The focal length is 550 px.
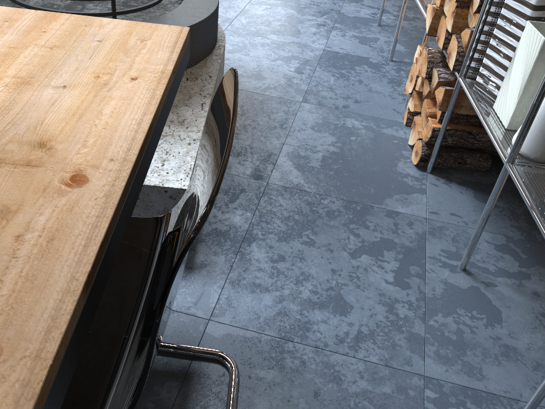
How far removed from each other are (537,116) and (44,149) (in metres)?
1.29

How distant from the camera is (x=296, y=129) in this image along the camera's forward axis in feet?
7.90

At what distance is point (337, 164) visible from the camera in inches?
87.4

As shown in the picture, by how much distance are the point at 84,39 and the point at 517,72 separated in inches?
49.0

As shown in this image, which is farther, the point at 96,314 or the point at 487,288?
the point at 487,288

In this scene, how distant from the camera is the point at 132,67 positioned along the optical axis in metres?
1.09

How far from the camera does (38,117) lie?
2.95 feet

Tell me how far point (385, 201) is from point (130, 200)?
1.39m

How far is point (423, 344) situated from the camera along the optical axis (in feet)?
5.04

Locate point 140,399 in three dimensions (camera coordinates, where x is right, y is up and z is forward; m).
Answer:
(-0.32, -0.47, 1.31)

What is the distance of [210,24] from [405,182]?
1021 mm

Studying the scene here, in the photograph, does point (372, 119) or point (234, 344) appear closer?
point (234, 344)

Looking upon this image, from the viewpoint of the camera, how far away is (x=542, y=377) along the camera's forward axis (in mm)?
1490

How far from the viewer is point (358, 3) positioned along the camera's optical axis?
389 centimetres

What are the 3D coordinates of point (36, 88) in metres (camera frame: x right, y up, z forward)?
(-0.42, 0.21, 0.98)

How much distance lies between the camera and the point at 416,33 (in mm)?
3538

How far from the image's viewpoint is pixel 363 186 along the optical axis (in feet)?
6.95

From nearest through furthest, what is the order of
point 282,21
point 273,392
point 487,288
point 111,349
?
point 111,349, point 273,392, point 487,288, point 282,21

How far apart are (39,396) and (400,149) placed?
205cm

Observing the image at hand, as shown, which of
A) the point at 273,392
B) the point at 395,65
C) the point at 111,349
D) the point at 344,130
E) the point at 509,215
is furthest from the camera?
the point at 395,65

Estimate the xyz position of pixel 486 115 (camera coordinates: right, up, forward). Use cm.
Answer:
(69, 29, 177)

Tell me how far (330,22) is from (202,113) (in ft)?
6.29

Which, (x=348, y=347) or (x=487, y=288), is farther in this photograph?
(x=487, y=288)
